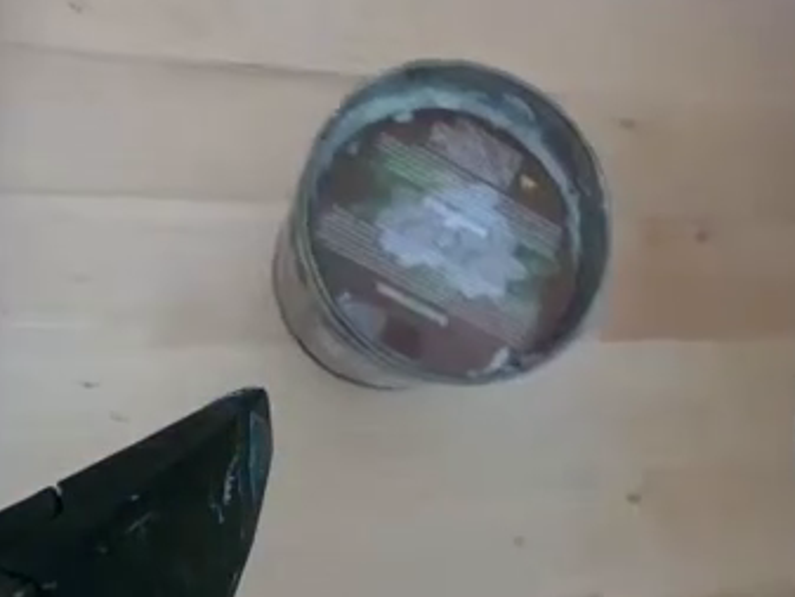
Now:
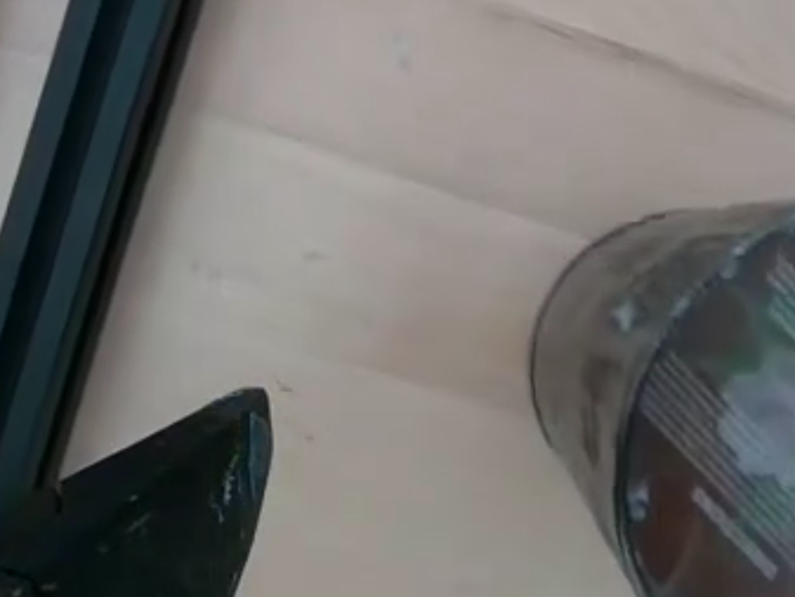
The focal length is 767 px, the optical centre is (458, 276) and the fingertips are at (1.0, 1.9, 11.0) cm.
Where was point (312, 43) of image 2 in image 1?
[33, 119]
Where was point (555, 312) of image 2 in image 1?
[280, 259]
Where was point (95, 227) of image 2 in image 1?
out of view
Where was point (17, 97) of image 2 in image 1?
out of view
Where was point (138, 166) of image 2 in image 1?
out of view
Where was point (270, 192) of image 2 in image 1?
[32, 239]
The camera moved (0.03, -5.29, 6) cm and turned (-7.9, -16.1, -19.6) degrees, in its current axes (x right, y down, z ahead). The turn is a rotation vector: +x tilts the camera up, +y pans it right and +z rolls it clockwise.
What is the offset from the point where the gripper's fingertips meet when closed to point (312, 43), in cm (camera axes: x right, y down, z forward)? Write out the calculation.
Same point in image 1: (33, 119)
Lens distortion: small
With the camera's turn undone = (33, 119) rotated by (7.9, 16.1, 19.6) degrees = (354, -67)
Shift in y = -67 - 43 = -110 px
Pixels from centre = -67 - 276 = -343 px
Depth = (focal length * move down - pixels from centre * move ahead) / shift = (767 * (-5.29) - (-343) * 6) / (-110) = (-4057.43 - (-2058)) / (-110) = -1999.43 / (-110) = 18.2 cm
Right of the camera = (x - centre x) * depth / focal length = (312 - 458) * 18.2 / 767 = -3.5 cm
Down from the camera = (y - centre y) * depth / focal length = (43 - 276) * 18.2 / 767 = -5.5 cm
From the fingertips = (right, down, depth) - fingertips = (-3.5, -5.5, 18.2) - (1.0, 1.9, 11.0) = (-4.5, -7.4, 7.2) cm
Between the fingers? no
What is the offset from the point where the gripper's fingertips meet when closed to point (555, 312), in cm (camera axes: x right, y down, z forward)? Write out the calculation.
Same point in image 1: (280, 259)
Lens distortion: small
With the camera's turn undone = (280, 259) rotated by (7.9, 16.1, 19.6) degrees = (528, 133)
Shift in y = 133 - 312 = -179 px
Pixels from centre = 133 - 276 = -143 px
Depth = (focal length * move down - pixels from centre * move ahead) / shift = (767 * (-5.29) - (-143) * 6) / (-179) = (-4057.43 - (-858)) / (-179) = -3199.43 / (-179) = 17.9 cm
Right of the camera = (x - centre x) * depth / focal length = (555 - 458) * 17.9 / 767 = 2.3 cm
Down from the camera = (y - centre y) * depth / focal length = (312 - 276) * 17.9 / 767 = 0.8 cm
From the fingertips = (right, down, depth) - fingertips = (2.3, 0.8, 17.9) - (1.0, 1.9, 11.0) = (1.3, -1.1, 6.9) cm
Between the fingers? no
